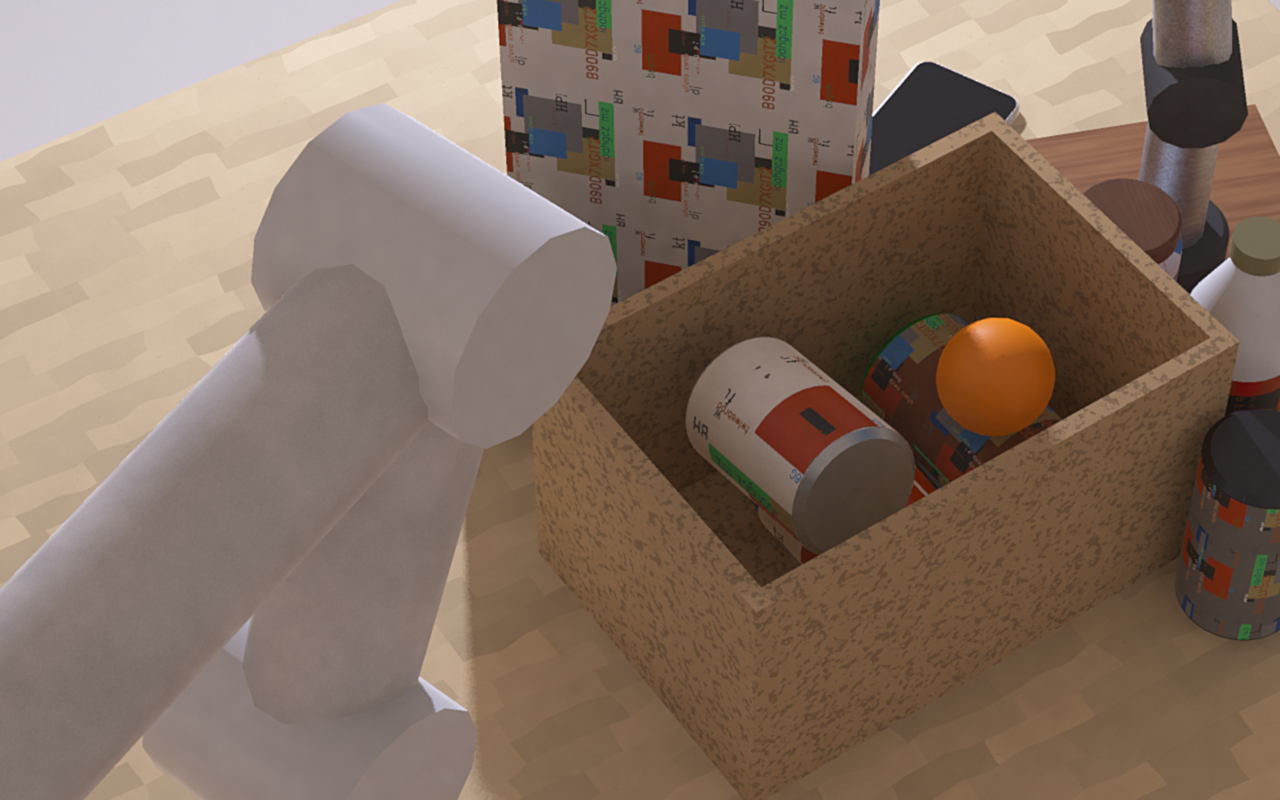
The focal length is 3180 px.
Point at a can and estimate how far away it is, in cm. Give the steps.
Pixel: (798, 443)
Edge pixels: (710, 364), (883, 518)
Apparent size = √((883 - 710)² + (518 - 364)²) = 232 px
True size ≈ 12.1 cm
Distance = focal length · true size / apparent size = 3180 · 12.1 / 232 = 165.9 cm
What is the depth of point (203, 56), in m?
3.233
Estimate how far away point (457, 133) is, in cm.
195.3
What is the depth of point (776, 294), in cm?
169.3
